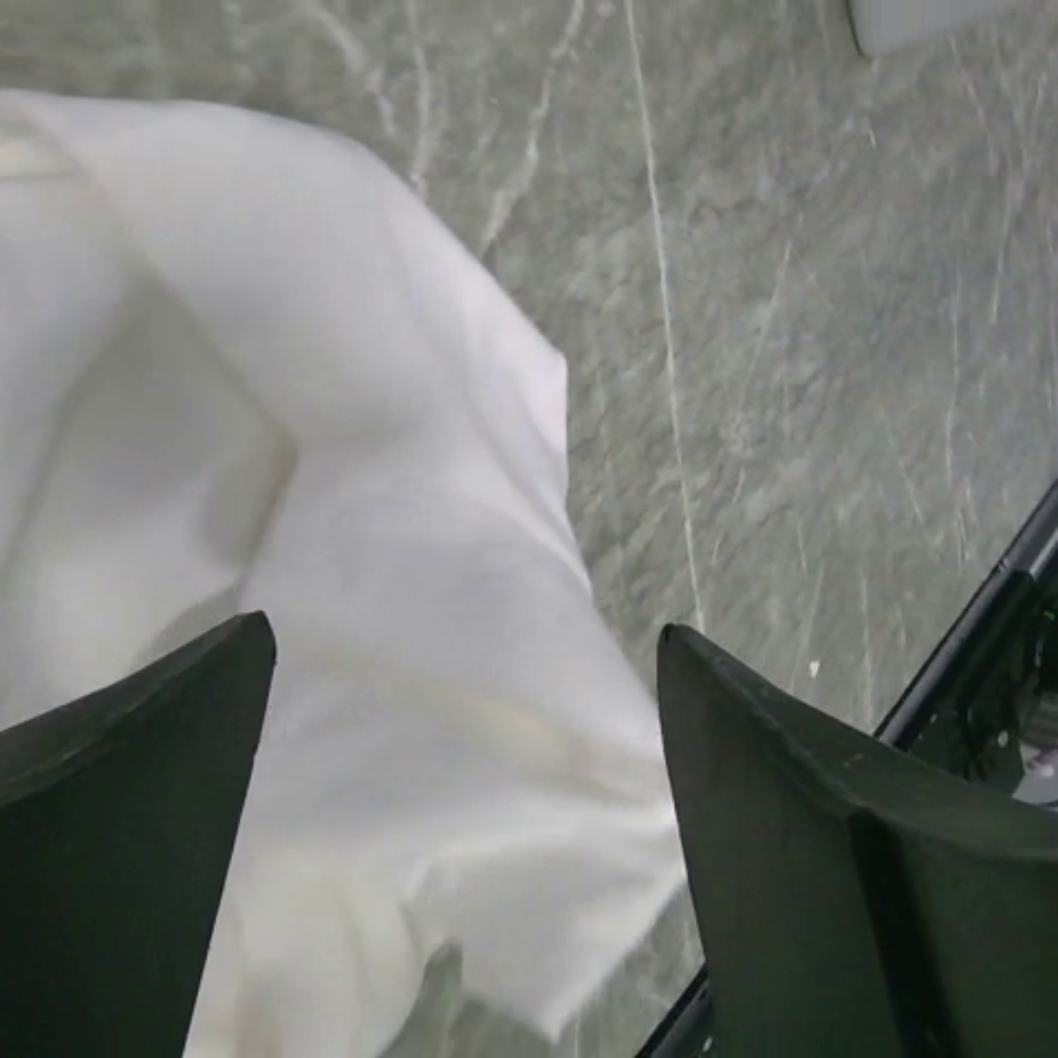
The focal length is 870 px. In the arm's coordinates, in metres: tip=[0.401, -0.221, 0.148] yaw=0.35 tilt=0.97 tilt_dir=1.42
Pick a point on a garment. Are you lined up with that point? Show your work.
Garment: at (157, 373)
Spot straight below the gripper: (303, 588)
Error right in the image ≈ -0.026 m
Error up in the image ≈ 0.052 m
Image right, in the arm's axes = (cos(yaw), sin(yaw)) = (cos(0.35), sin(0.35)) = (0.939, 0.343)
Image up, in the arm's axes = (-sin(yaw), cos(yaw)) = (-0.343, 0.939)
Move = error right × image right + error up × image up = -0.026 × (0.939, 0.343) + 0.052 × (-0.343, 0.939) = (-0.042, 0.040) m
New position = tip + move = (0.401, -0.221) + (-0.042, 0.040) = (0.359, -0.181) m
Distance to move = √((-0.042)² + 0.040²) = 0.058 m
Lined up (within 0.02 m)? 0.058 ≥ 0.02, so no
